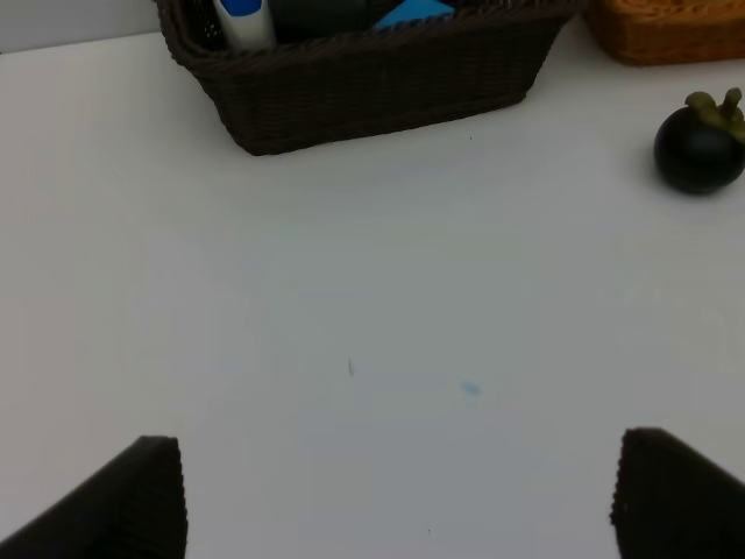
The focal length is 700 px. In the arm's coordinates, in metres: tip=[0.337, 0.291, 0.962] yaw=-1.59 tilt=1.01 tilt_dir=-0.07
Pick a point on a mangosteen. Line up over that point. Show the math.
Mangosteen: pixel (699, 144)
Going straight down, the gripper lands: below the picture
Gap right in the picture ≈ 0.227 m
Gap up in the picture ≈ 0.294 m
Picture right, in the arm's axes = (cos(yaw), sin(yaw)) = (cos(-1.59), sin(-1.59)) = (-0.019, -1.000)
Picture up, in the arm's axes = (-sin(yaw), cos(yaw)) = (1.000, -0.019)
Move = gap right * picture right + gap up * picture up = 0.227 * (-0.019, -1.000) + 0.294 * (1.000, -0.019) = (0.290, -0.233) m
New position = tip + move = (0.337, 0.291) + (0.290, -0.233) = (0.627, 0.058) m
Distance to move = sqrt(0.290^2 + (-0.233)^2) = 0.372 m
Lined up already (within 0.02 m)? 0.372 >= 0.02, so no
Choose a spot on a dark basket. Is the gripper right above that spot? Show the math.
Dark basket: pixel (373, 82)
Going straight down, the gripper lands: below the picture
Gap right in the picture ≈ 0.012 m
Gap up in the picture ≈ 0.341 m
Picture right, in the arm's axes = (cos(yaw), sin(yaw)) = (cos(-1.59), sin(-1.59)) = (-0.019, -1.000)
Picture up, in the arm's axes = (-sin(yaw), cos(yaw)) = (1.000, -0.019)
Move = gap right * picture right + gap up * picture up = 0.012 * (-0.019, -1.000) + 0.341 * (1.000, -0.019) = (0.341, -0.018) m
New position = tip + move = (0.337, 0.291) + (0.341, -0.018) = (0.678, 0.273) m
Distance to move = sqrt(0.341^2 + (-0.018)^2) = 0.341 m
Lined up (within 0.02 m)? 0.341 >= 0.02, so no
